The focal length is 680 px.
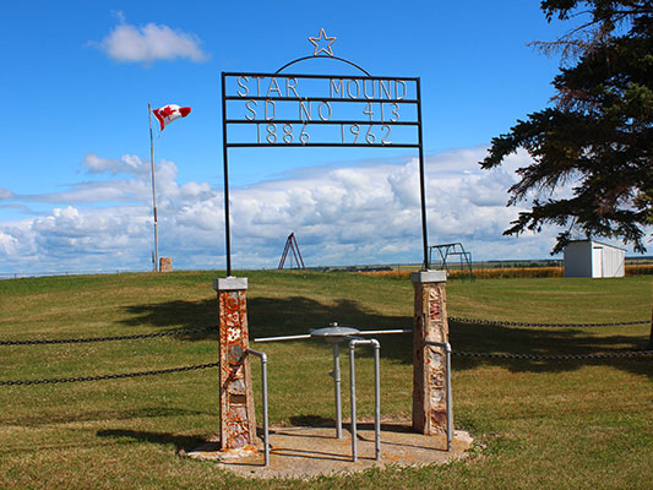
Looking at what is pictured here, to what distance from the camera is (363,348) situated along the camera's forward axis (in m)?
15.4

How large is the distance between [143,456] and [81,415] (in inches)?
119

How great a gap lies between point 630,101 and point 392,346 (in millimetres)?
7238

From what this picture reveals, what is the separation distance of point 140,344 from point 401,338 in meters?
6.16

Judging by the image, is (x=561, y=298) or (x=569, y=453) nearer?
(x=569, y=453)

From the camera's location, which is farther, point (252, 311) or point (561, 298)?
point (561, 298)

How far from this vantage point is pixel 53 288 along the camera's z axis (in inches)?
915

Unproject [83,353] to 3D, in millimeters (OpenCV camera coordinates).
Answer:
(-5288, 2364, 14764)

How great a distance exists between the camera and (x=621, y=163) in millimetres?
13039

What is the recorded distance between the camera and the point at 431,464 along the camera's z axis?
658 cm

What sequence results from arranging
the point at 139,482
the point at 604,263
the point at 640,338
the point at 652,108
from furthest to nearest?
the point at 604,263, the point at 640,338, the point at 652,108, the point at 139,482

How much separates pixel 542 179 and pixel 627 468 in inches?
344

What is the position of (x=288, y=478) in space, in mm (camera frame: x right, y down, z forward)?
(-347, 2133, 6185)

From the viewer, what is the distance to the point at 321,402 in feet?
32.7

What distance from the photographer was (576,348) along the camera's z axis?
15539 millimetres

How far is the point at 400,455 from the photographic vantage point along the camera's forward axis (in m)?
6.93

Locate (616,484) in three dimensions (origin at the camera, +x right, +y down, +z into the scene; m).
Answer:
(2.53, 2.09, 5.89)

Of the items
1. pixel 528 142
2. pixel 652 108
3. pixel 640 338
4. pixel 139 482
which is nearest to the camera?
pixel 139 482

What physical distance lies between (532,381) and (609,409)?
2611 mm

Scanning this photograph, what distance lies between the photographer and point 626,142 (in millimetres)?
12852

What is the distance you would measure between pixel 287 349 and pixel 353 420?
8.73 metres

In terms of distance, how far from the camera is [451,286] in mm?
31375

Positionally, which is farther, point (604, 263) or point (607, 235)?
point (604, 263)
